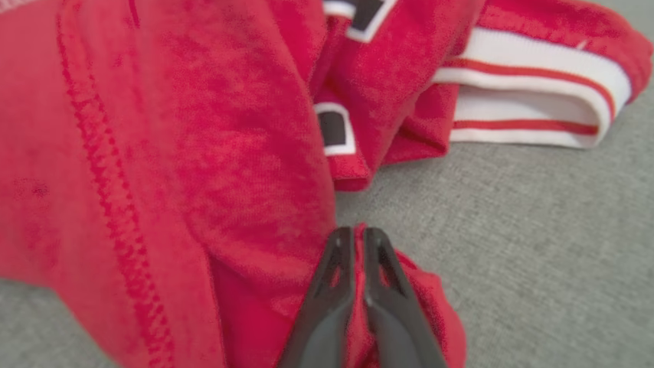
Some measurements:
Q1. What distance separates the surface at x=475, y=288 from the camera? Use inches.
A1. 3.4 inches

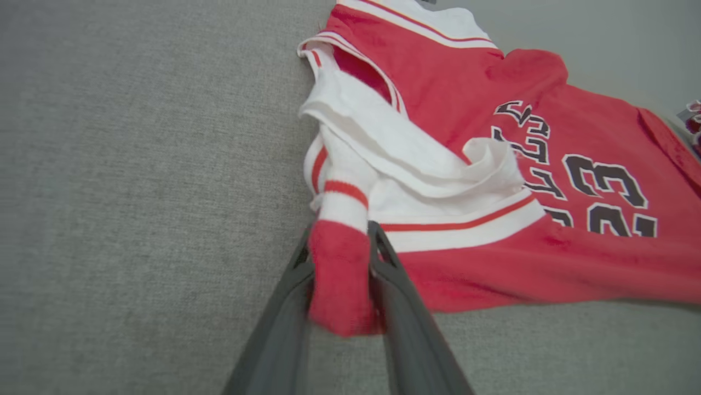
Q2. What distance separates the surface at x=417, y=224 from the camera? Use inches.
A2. 5.3 inches

